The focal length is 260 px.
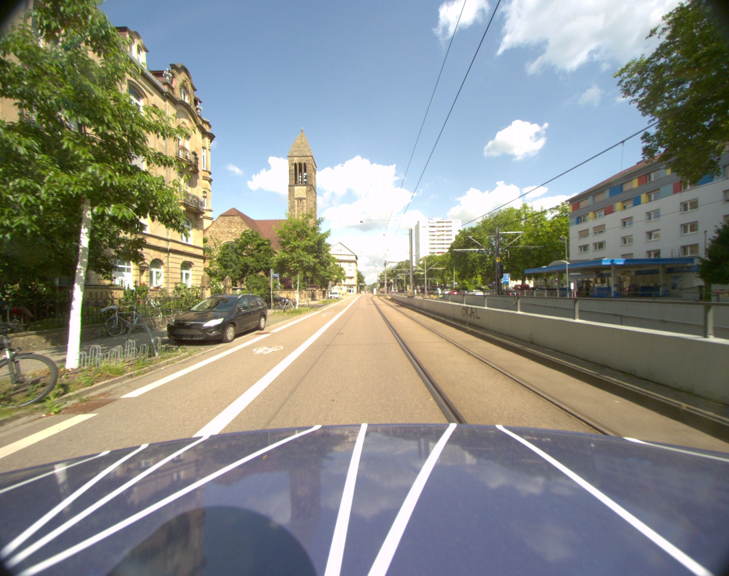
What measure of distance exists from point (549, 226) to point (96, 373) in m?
72.8

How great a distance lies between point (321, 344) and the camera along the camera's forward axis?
8461 millimetres

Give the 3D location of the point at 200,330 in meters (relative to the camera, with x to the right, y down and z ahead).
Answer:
(-4.82, 1.26, 7.66)

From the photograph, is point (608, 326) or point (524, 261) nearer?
point (608, 326)

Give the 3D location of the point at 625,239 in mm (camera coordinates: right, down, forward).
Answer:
(41638, -7671, 42099)

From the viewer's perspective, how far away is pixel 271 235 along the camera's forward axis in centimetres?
6592

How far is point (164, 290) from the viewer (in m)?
17.6

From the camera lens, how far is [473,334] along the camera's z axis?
8794 millimetres

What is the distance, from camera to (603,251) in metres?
45.3

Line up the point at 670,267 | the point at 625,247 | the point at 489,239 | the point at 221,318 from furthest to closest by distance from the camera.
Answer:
the point at 489,239 → the point at 625,247 → the point at 670,267 → the point at 221,318

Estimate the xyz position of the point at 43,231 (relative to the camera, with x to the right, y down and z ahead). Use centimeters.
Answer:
(-724, -127, 593)

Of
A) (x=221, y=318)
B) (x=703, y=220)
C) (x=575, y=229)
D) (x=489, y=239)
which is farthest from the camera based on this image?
(x=489, y=239)

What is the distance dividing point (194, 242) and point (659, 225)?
188 ft

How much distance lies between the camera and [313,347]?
317 inches

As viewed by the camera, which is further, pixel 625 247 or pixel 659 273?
pixel 625 247

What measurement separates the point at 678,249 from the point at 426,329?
45444mm

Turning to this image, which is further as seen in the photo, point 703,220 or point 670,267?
point 670,267

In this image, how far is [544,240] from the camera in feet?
194

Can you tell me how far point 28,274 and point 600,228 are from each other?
64535mm

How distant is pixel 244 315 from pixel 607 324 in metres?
16.8

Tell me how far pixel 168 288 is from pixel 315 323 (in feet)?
42.4

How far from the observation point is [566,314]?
15.8m

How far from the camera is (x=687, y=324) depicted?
9789 mm
